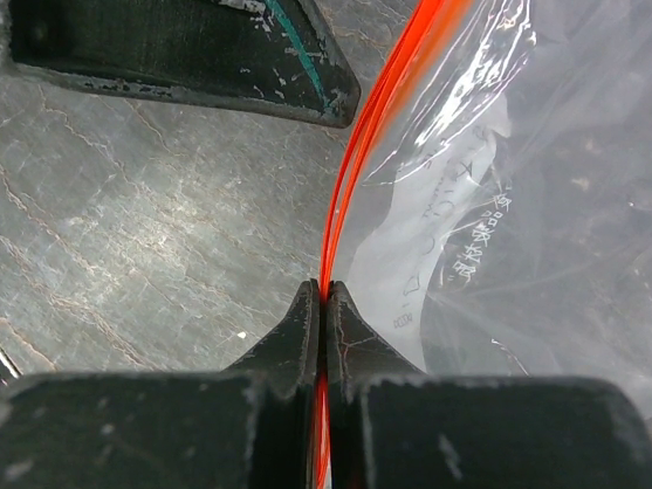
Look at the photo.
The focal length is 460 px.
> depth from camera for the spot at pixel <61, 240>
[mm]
286 millimeters
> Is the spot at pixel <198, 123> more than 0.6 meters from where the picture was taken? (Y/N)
N
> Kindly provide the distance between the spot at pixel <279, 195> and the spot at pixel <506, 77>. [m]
0.16 meters
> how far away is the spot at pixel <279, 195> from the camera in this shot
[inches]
11 inches
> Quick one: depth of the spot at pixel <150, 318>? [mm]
284 millimeters
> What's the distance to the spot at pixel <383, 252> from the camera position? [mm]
283 millimeters
